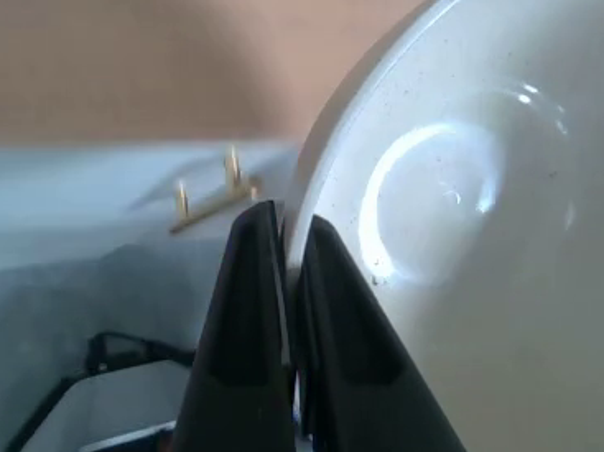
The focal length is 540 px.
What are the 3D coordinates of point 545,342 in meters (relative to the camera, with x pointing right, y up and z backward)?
(0.073, -0.035, -0.169)

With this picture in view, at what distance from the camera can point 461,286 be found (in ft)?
0.568

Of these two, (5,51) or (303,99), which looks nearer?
(5,51)

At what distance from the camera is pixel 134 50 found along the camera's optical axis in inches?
9.38

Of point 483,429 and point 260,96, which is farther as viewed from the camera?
point 260,96

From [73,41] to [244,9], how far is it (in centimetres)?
9.0

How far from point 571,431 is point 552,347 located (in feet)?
0.080

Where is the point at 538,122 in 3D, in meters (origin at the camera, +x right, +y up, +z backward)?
(0.067, 0.029, -0.163)

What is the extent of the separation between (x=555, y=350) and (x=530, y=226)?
38mm

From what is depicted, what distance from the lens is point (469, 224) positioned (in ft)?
0.559

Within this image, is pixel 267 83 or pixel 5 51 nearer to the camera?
pixel 5 51

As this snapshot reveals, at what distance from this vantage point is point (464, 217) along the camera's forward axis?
0.555ft

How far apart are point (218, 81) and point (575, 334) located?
188 mm

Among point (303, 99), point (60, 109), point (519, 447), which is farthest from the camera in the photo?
point (303, 99)

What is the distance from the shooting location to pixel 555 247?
17.3 cm

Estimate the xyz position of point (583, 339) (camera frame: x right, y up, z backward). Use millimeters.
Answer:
(82, -34, -166)

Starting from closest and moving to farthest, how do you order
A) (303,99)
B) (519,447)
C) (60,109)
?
(519,447), (60,109), (303,99)

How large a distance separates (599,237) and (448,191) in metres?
0.049

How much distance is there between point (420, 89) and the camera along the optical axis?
14.7cm

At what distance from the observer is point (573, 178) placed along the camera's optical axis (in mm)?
171

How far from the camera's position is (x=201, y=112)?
10.26 inches

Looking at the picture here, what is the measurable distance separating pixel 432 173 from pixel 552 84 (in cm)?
3.9

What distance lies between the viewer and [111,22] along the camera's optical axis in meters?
0.233
